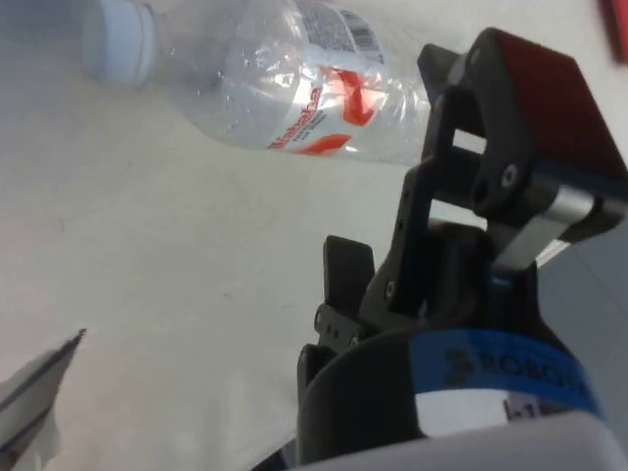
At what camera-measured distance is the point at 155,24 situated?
0.237 meters

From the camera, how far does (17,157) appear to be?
29.8cm

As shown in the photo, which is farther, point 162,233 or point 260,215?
point 260,215

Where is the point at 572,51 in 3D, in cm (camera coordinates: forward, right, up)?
(42.1, 17.5, 12.4)

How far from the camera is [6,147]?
0.291 metres

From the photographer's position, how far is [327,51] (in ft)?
0.860

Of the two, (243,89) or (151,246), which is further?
(151,246)

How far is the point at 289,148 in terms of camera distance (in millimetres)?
290

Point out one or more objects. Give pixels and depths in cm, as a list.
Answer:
- bottle (294, 81): 25.5 cm

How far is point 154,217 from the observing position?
0.369 m

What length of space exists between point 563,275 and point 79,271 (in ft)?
3.521

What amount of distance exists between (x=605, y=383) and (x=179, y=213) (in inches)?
41.01

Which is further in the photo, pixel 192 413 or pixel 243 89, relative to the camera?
pixel 192 413

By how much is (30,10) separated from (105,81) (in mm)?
46

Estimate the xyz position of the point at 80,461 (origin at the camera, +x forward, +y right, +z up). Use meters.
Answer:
(0.573, -0.216, -0.209)

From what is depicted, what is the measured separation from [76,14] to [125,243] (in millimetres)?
153

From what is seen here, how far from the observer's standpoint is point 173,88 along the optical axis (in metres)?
0.253

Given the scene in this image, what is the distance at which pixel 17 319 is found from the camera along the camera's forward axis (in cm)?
38.6
